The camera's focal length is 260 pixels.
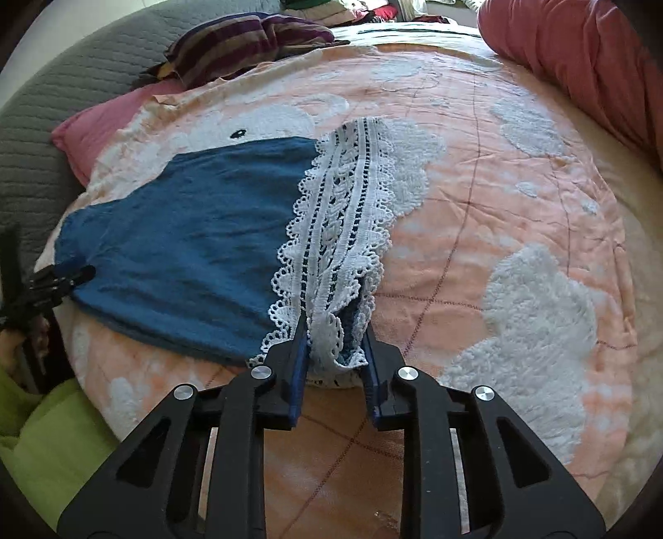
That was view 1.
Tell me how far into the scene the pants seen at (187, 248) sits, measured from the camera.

6.9 inches

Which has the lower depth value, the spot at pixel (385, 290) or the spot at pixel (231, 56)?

the spot at pixel (385, 290)

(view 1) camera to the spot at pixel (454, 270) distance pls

4.9 inches

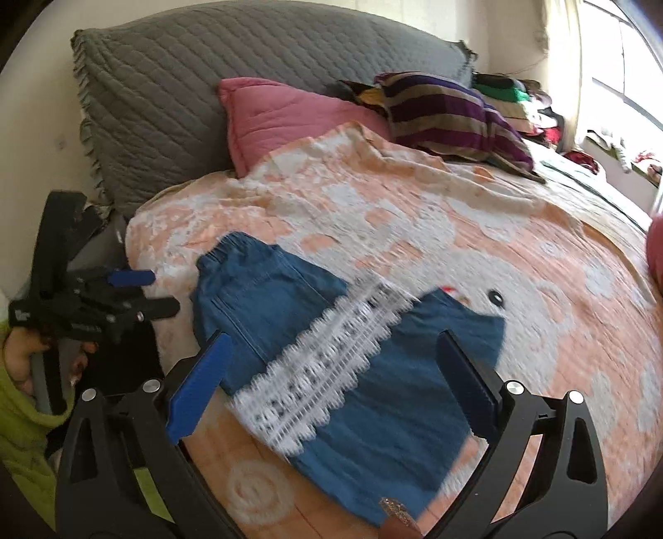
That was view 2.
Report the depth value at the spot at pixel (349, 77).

30.2 inches

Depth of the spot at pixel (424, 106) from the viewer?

23.0 inches

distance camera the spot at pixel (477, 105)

23.2 inches

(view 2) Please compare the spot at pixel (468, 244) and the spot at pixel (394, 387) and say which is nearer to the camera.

the spot at pixel (394, 387)

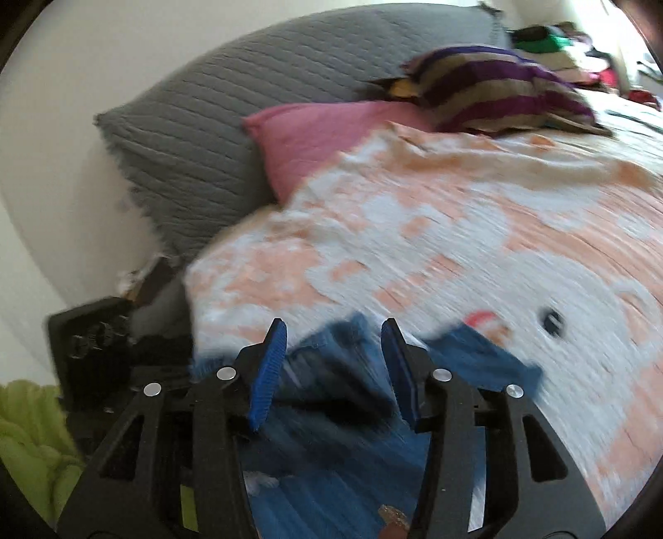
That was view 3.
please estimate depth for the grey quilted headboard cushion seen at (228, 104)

23.7 inches

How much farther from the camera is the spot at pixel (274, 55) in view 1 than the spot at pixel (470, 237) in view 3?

12.2 inches

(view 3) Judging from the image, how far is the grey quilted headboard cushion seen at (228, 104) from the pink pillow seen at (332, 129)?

13.0 inches

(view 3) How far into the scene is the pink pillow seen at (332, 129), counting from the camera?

23.3 inches

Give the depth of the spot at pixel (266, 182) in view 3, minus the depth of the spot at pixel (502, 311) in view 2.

16.9 inches

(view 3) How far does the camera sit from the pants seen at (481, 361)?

6.5 inches

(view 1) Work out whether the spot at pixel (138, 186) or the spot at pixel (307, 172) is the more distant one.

the spot at pixel (138, 186)

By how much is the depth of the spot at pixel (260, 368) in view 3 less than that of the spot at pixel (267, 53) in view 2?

19.1 inches

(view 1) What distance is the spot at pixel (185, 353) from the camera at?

5.1 inches

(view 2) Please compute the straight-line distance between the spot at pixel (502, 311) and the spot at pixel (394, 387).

7.6 inches

